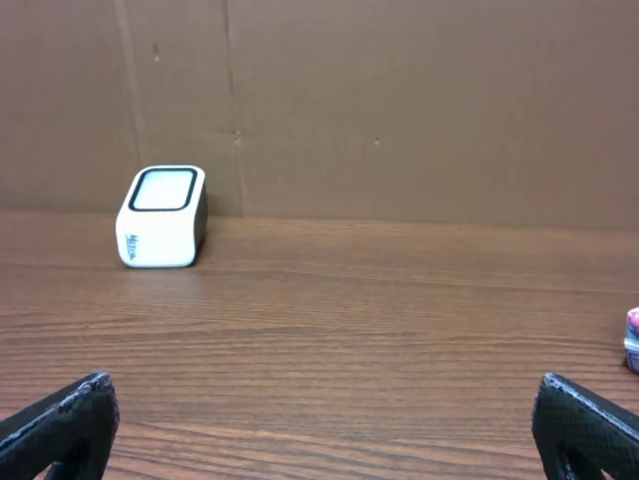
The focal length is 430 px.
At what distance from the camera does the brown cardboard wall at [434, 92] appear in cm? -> About 54.7 cm
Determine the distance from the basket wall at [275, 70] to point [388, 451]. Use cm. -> I'd need a view that shows the basket wall, and this one doesn't.
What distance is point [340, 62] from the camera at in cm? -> About 54.3 cm
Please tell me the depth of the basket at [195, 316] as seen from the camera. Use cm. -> I can't see the basket here.
